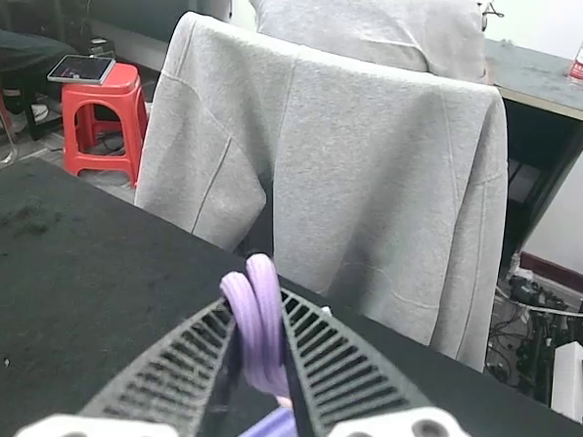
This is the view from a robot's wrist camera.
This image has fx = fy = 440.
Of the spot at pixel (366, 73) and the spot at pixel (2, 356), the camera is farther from the spot at pixel (366, 73).
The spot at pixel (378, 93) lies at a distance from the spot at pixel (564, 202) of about 131.5 cm.
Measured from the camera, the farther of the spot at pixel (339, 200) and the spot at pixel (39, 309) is the spot at pixel (339, 200).
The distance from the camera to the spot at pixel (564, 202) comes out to 156.4 cm.
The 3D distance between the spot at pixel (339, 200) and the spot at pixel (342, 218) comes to 3.2 cm.
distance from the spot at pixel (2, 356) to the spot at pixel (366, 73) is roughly 51.9 cm
